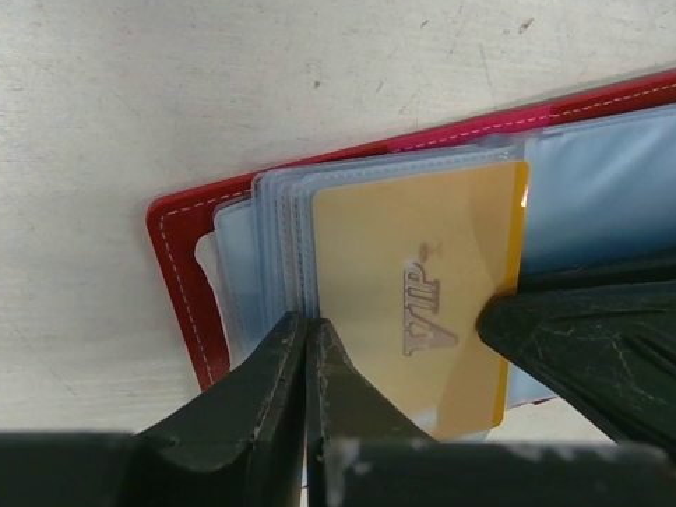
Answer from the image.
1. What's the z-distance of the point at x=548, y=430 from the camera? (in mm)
228 millimeters
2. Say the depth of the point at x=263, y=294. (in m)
0.148 meters
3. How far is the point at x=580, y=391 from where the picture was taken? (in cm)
15.6 centimeters
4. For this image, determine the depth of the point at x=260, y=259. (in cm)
14.4 centimeters
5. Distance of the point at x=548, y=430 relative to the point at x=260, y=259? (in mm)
144 millimeters
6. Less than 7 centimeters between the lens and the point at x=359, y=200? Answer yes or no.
no
